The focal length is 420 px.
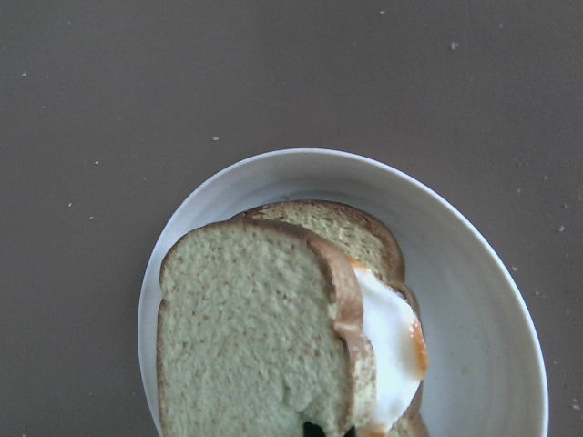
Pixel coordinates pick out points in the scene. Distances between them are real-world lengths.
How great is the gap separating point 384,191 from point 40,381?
0.314m

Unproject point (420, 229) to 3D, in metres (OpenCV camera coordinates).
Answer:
(0.056, 0.006, 0.183)

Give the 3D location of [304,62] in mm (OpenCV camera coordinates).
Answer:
(6, -80, 216)

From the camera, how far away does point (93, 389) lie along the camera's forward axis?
0.990 ft

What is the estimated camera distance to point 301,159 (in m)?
0.193

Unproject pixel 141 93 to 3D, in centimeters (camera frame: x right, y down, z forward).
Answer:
(-9.6, -7.9, 26.9)

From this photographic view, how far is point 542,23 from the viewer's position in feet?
0.554

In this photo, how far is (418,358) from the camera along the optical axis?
6.58 inches

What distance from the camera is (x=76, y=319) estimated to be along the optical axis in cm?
30.8

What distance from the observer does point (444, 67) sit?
18.6 centimetres

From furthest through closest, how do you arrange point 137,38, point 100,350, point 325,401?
1. point 100,350
2. point 137,38
3. point 325,401

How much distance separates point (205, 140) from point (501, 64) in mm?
157

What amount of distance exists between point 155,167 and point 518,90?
8.01 inches

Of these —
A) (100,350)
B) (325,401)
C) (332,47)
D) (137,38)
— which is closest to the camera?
(325,401)

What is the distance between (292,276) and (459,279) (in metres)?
0.076

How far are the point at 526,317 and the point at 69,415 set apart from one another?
1.053 ft

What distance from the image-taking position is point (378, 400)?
6.51 inches

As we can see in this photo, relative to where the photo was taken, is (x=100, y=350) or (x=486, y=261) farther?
(x=100, y=350)

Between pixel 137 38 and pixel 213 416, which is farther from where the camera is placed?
pixel 137 38

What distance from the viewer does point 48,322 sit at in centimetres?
32.3

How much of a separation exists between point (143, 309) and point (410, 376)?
15.5 cm

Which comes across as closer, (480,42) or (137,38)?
(480,42)

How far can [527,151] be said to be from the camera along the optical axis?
0.568 ft
